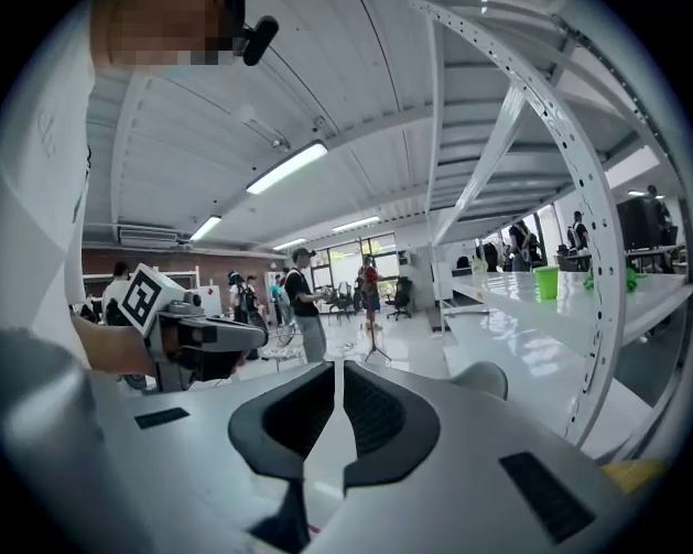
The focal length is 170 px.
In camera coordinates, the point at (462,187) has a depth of 1.3 m.
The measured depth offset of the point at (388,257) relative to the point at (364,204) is 1.2 m.
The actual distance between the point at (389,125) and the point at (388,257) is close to 3.5 m.
